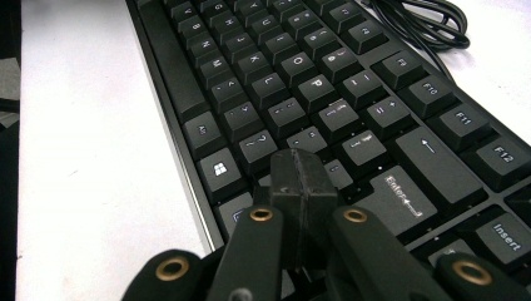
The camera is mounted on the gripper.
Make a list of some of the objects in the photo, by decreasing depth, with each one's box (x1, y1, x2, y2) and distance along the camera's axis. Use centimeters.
1. black cable: [362, 0, 470, 82]; 15.7 cm
2. black keyboard: [128, 0, 531, 291]; 14.9 cm

